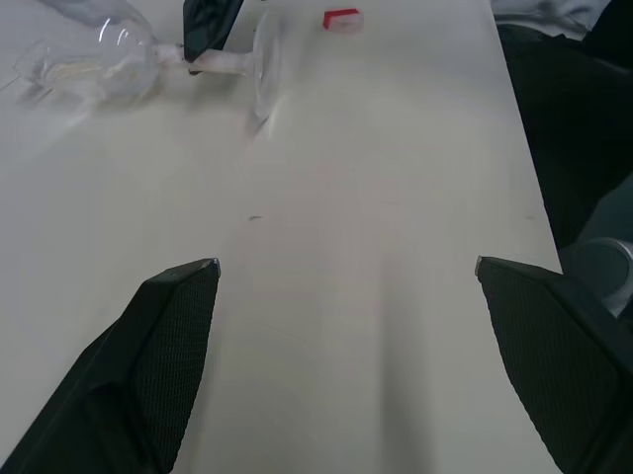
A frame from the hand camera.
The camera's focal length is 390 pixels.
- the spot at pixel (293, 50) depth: 32.0 centimeters
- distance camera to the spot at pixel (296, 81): 29.0 centimeters
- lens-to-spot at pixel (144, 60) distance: 26.0 centimeters
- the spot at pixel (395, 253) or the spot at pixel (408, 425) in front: the spot at pixel (408, 425)
